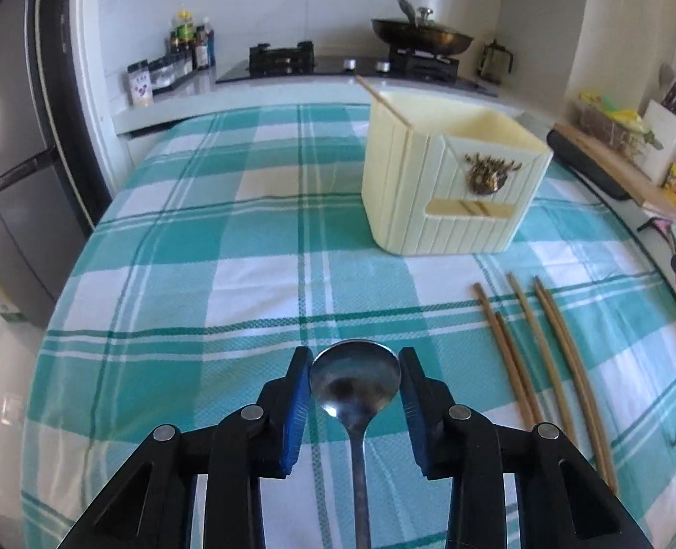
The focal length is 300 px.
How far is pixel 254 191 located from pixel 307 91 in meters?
0.347

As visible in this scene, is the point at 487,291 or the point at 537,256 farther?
the point at 537,256

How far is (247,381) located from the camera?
19.1cm

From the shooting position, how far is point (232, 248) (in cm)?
27.9

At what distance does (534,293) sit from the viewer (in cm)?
25.7

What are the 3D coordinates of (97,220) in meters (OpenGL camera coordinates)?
(-0.630, 0.142, -0.588)

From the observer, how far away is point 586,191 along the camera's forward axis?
42.7 cm

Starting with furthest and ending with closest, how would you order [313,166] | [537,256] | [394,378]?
[313,166] → [537,256] → [394,378]

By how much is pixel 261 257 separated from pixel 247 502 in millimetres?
241

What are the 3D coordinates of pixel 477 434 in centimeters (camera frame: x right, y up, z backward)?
(3.5, -4.0, -6.2)

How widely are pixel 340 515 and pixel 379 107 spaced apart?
0.313 meters

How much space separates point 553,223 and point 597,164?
0.869 feet

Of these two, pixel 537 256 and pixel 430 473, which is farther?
pixel 537 256

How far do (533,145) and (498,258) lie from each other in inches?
5.02

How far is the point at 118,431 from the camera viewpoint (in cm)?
15.2

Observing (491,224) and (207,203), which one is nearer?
(491,224)

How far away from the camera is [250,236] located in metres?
0.292

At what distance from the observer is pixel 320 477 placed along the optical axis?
6.01 inches

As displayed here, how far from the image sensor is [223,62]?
2.844 feet

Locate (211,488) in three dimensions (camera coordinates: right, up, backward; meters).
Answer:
(-0.028, -0.045, -0.048)

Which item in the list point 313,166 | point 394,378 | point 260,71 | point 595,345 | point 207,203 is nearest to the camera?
point 394,378

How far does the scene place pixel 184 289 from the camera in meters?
0.244

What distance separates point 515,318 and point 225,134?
1.729 ft
